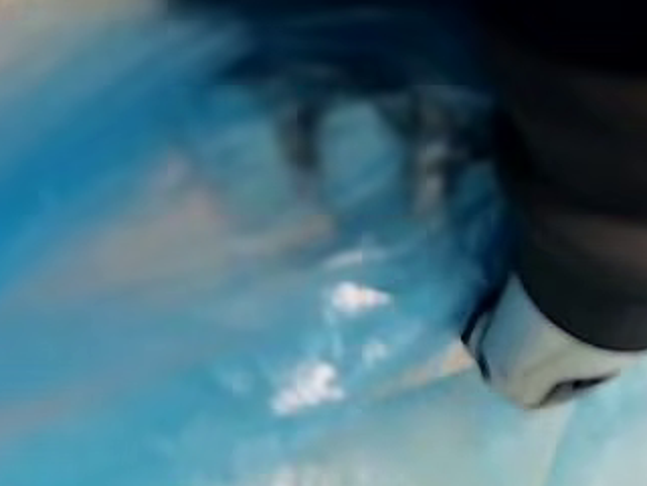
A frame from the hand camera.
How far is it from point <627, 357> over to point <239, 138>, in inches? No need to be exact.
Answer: About 3 inches.
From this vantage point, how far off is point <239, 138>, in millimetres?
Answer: It's about 131 millimetres away.
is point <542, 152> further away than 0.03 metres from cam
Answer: Yes.
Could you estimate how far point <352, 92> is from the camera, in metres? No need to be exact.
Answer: Maybe 0.12 metres.
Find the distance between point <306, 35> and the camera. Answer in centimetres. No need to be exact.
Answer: Point <306, 35> sits about 12 centimetres away.
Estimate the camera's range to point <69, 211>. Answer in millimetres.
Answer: Close to 144 millimetres.
